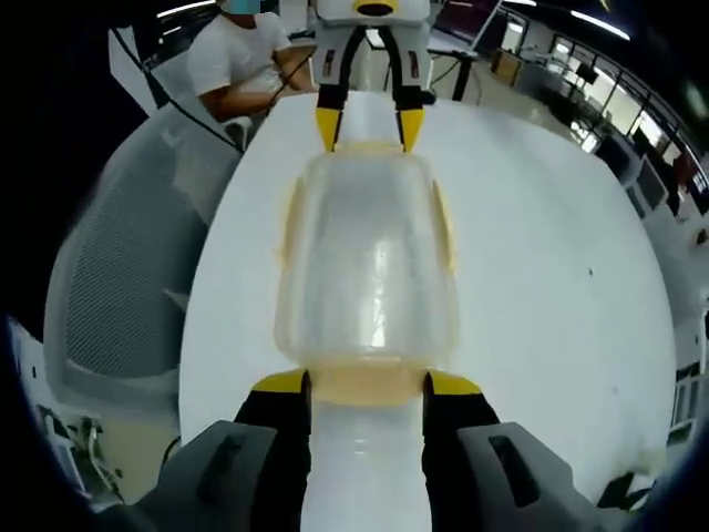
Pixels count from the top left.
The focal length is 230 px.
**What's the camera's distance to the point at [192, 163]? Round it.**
Approximately 10 inches

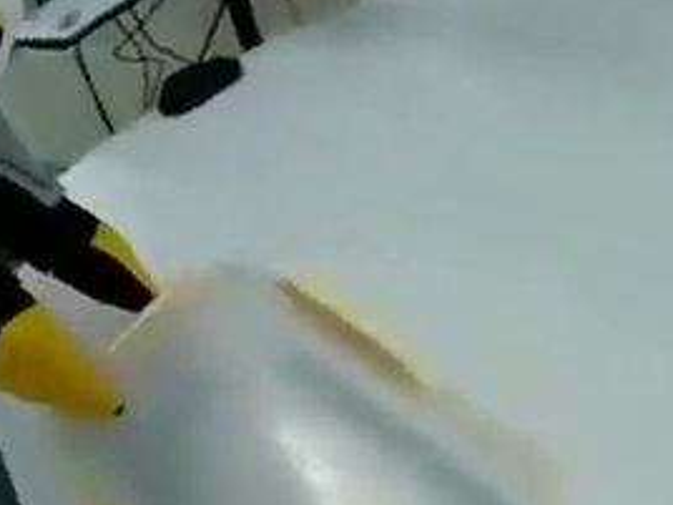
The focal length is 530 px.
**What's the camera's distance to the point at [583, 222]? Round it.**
Approximately 11 inches

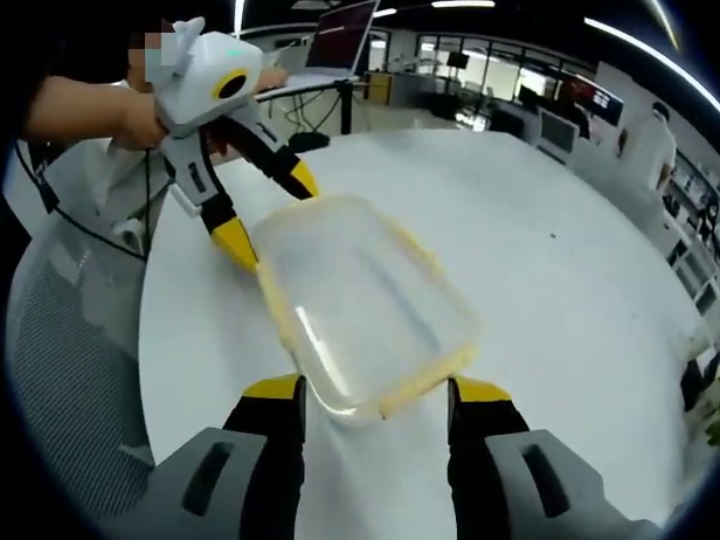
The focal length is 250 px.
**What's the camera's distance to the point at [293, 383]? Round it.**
Approximately 4 inches

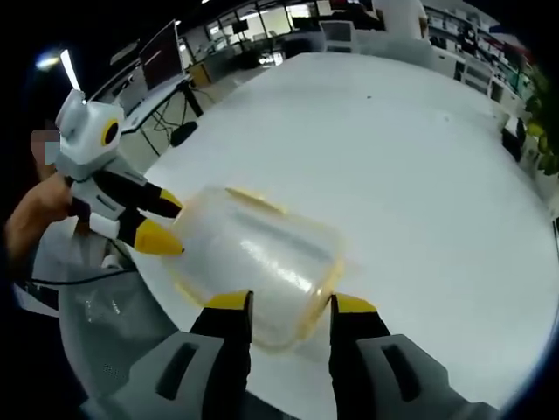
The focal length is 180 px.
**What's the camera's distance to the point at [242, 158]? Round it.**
Approximately 13 inches

